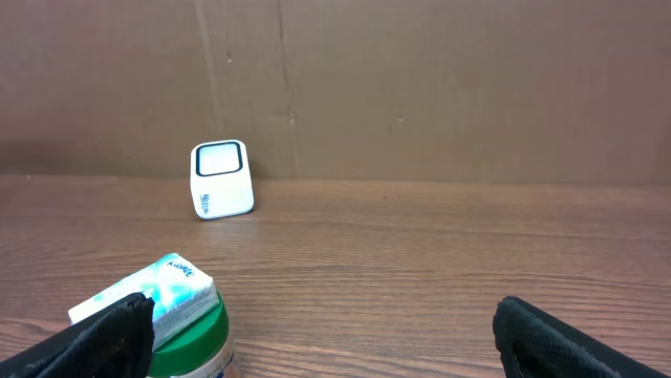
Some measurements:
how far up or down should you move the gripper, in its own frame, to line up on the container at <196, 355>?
4.8 inches down
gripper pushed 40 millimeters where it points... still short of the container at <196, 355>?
yes
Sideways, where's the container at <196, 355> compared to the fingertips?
3.5 inches to the left
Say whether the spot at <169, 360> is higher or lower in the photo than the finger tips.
lower
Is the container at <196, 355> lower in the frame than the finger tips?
yes
